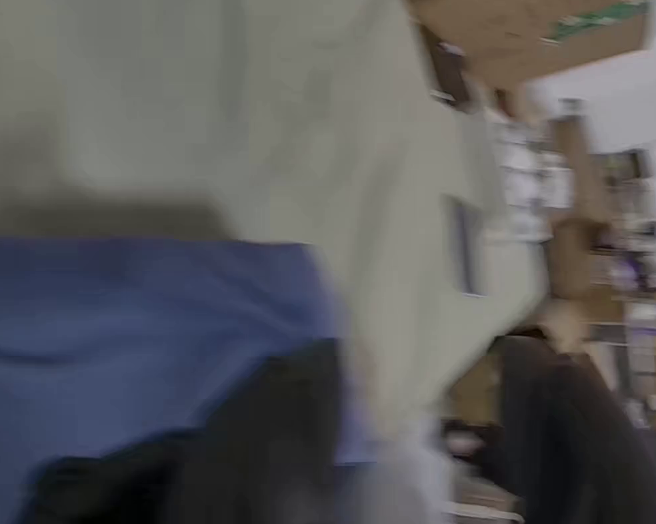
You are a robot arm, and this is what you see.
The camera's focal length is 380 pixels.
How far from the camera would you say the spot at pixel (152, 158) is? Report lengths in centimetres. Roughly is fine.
23 centimetres
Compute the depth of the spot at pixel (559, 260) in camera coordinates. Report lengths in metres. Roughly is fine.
1.25 metres
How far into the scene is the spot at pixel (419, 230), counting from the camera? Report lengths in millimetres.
496 millimetres
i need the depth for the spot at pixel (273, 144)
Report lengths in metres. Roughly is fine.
0.32 metres
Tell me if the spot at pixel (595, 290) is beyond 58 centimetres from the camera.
yes
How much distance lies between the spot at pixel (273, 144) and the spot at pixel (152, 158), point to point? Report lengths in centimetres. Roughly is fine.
12 centimetres
